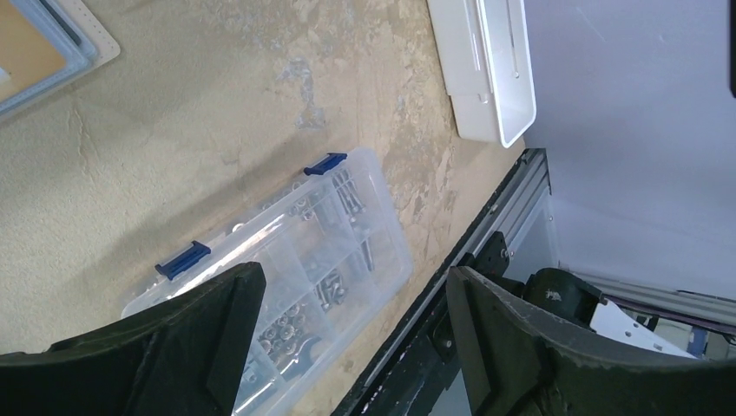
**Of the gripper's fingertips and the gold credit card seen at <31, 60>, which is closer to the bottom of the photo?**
the gripper's fingertips

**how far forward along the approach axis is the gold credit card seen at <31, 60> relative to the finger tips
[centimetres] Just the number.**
8.3

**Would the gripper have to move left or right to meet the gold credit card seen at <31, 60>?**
left

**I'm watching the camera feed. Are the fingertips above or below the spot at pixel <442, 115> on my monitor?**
below

